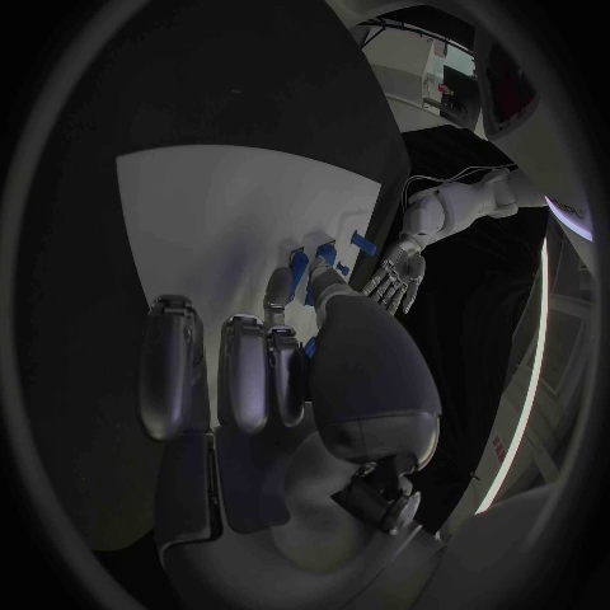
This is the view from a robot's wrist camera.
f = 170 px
From this vantage point, how far off is the surface at (431, 169)?
A: 78cm
B: 37cm
A
Camera-to-surface at (198, 225) range?
A: 3cm
B: 2cm
C: 10cm
D: 5cm
C
Tell me the distance from the viewpoint to the surface at (263, 217).
A: 14cm
B: 24cm
C: 8cm
D: 4cm
A
Where along the depth axis is the surface at (225, 238), counting from the camera?
A: 12cm
B: 6cm
A
the depth at the surface at (304, 155)?
A: 4cm
B: 24cm
C: 8cm
D: 13cm
D
Let me know the depth of the surface at (243, 238).
A: 121cm
B: 57cm
C: 13cm
D: 27cm
C
What's the range from the camera to the surface at (221, 228)?
A: 5cm
B: 3cm
C: 22cm
D: 11cm
D
Find the distance between the surface at (225, 238) and the surface at (431, 169).
A: 129cm
B: 67cm
A
